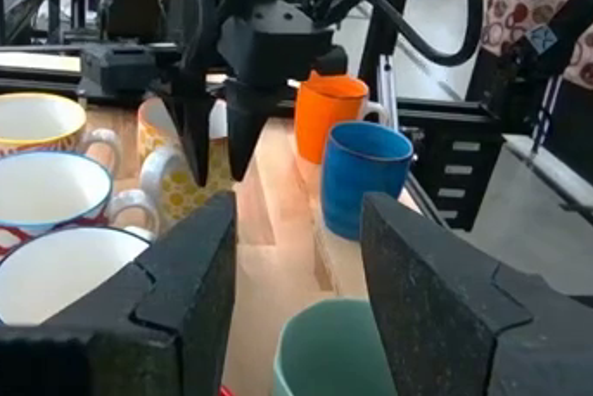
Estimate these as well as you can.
| end effector line-up move for the teal-green mug near [334, 384] | 3.2 centimeters to the right, then 18.4 centimeters down |
| sideways offset of the yellow-rimmed mug near [23, 121] from fingertips | 18.2 centimeters to the left |
| sideways alignment to the blue mug near [353, 168] | 8.3 centimeters to the right |
